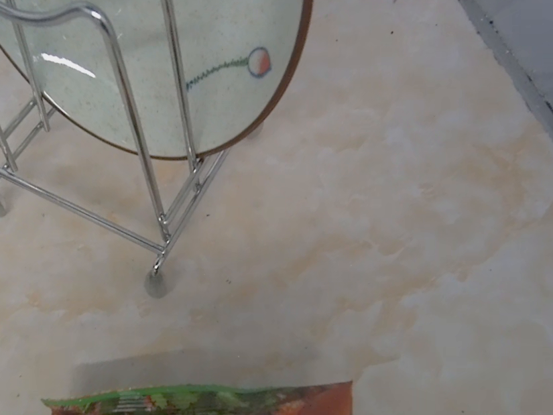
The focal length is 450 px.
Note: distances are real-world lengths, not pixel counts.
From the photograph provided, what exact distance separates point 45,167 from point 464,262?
240mm

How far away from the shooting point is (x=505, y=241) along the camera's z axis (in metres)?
0.274

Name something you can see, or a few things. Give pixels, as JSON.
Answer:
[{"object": "wire rack", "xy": [127, 95]}]

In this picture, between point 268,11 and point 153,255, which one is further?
point 153,255

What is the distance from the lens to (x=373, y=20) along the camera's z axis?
0.367 metres

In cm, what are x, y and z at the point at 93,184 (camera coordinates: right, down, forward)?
(-11.0, -1.3, 25.8)

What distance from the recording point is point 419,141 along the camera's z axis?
30.7cm

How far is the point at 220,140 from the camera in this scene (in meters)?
0.214

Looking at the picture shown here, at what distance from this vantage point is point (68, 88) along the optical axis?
221 millimetres

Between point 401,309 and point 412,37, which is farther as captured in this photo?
point 412,37

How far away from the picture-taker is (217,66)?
7.66 inches

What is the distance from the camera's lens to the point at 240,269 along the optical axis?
243 millimetres

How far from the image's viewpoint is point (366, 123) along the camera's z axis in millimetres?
311

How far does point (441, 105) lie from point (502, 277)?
0.366 feet

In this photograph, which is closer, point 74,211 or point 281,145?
point 74,211

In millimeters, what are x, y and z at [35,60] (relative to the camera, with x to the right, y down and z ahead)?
(-124, -72, 216)

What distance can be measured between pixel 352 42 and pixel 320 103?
61mm

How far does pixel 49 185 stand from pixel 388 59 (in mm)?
237
